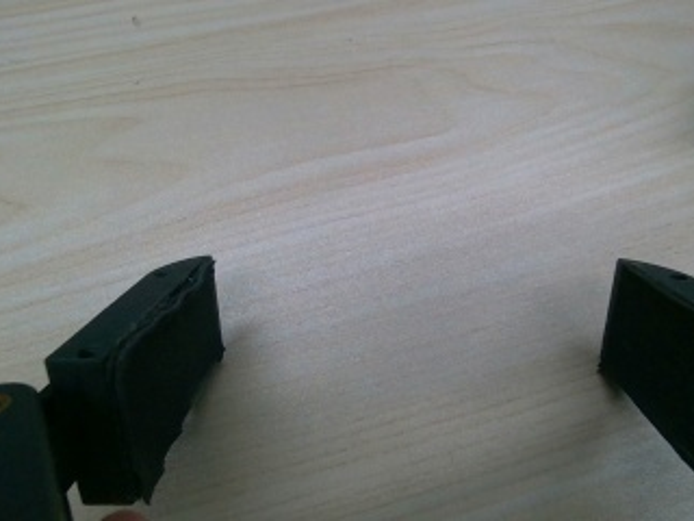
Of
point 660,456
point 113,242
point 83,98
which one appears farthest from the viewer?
point 83,98

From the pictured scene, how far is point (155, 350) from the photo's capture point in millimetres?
70

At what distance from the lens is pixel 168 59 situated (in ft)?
0.484

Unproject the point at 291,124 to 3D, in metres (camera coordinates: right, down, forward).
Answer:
(-0.015, -0.038, 0.132)

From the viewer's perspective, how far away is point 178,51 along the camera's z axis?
0.489 feet

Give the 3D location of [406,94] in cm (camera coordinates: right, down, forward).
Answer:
(1.7, -4.8, 13.6)

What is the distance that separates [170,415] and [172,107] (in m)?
0.096

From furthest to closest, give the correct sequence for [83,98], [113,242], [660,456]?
[83,98] > [113,242] > [660,456]

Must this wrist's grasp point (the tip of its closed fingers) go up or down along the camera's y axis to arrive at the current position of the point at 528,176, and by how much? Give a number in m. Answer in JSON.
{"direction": "up", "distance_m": 0.029}

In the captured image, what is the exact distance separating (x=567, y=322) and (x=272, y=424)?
2.62 inches

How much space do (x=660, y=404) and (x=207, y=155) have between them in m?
0.116

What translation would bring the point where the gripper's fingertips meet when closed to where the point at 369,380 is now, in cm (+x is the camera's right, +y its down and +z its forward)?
(-1.1, 1.7, -1.5)

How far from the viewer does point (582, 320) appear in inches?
3.99

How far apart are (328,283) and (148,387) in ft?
0.161

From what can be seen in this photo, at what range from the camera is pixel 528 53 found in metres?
0.142

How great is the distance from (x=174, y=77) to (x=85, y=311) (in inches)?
2.97

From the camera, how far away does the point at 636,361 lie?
3.05 inches

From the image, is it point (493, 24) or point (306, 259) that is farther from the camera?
point (493, 24)

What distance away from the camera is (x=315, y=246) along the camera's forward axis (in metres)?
0.114

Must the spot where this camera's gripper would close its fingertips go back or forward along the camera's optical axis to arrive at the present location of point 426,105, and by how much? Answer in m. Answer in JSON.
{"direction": "forward", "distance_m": 0.021}

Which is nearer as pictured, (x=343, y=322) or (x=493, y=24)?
(x=343, y=322)

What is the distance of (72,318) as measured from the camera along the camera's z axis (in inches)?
4.26

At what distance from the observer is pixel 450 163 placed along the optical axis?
0.123 meters

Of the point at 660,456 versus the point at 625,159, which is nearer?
the point at 660,456

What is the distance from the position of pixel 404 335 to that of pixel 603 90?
0.097 meters

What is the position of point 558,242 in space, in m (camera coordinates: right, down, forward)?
(0.051, -0.004, 0.111)

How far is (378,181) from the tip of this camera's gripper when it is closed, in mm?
30
